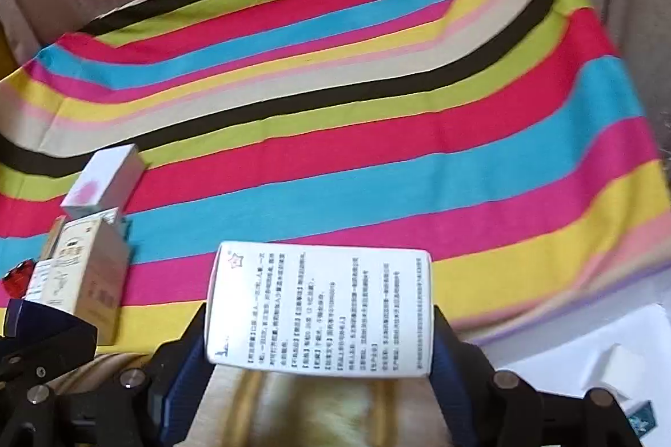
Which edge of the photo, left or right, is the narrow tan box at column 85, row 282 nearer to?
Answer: left
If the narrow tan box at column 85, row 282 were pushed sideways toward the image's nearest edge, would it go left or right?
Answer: left
